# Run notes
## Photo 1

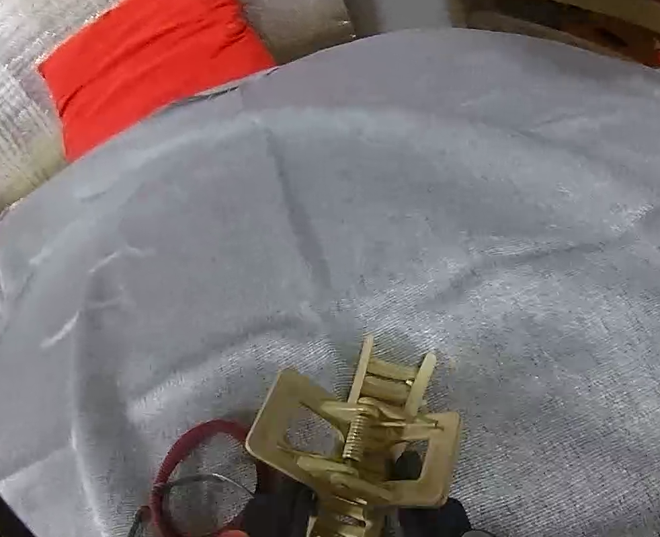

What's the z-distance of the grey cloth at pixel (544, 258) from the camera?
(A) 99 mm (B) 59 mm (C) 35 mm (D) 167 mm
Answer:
(D)
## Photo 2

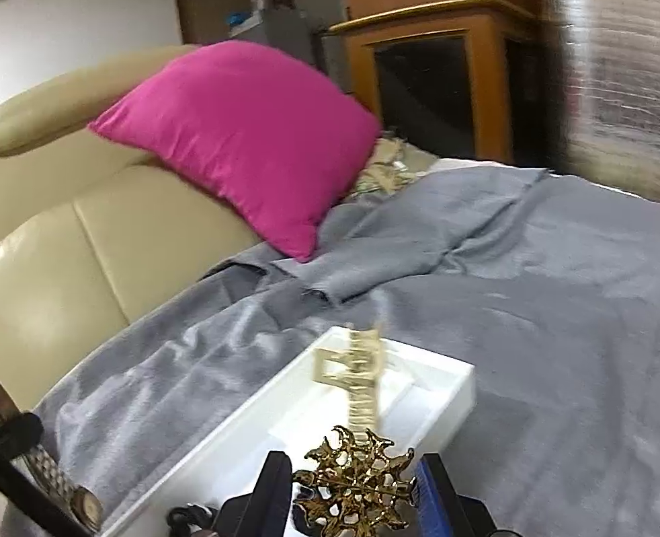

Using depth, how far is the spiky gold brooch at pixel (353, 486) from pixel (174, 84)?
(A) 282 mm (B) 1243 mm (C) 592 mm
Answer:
(C)
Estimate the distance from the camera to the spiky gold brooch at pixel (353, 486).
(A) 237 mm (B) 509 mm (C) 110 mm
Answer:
(C)
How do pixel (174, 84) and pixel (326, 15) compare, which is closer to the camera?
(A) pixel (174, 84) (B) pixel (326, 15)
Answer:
(A)
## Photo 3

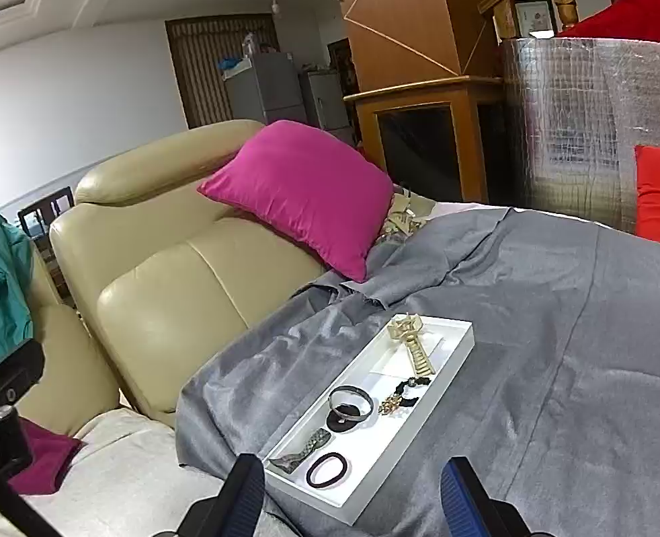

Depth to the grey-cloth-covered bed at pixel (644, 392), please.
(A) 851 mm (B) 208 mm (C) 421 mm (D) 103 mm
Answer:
(C)
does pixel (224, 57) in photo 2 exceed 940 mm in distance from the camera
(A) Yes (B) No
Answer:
(B)
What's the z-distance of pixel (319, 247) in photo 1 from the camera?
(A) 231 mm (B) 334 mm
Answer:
(A)
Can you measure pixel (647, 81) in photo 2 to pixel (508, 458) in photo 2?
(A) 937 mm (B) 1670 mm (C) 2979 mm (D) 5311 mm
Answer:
(A)
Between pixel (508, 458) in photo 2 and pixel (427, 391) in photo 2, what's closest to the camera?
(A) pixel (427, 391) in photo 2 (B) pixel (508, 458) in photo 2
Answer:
(B)
